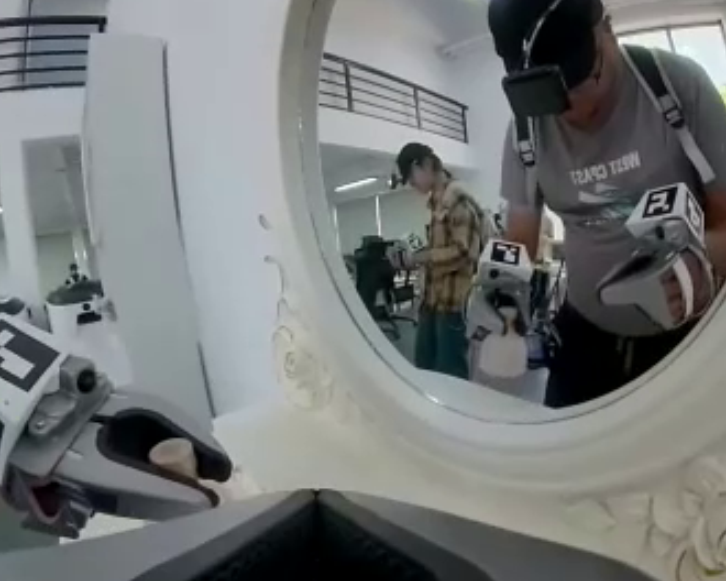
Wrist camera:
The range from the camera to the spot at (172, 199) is 103.5 centimeters.
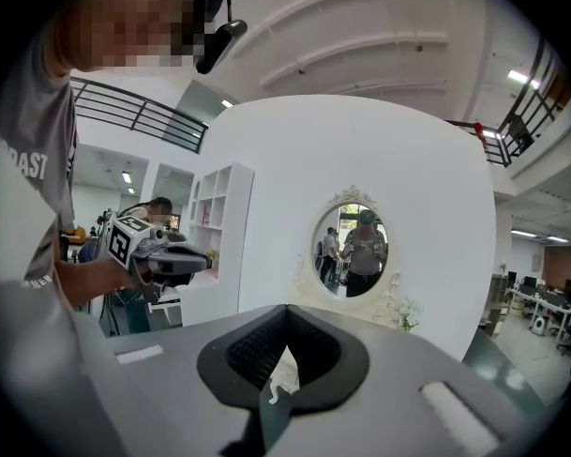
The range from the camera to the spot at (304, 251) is 100.9 centimeters.
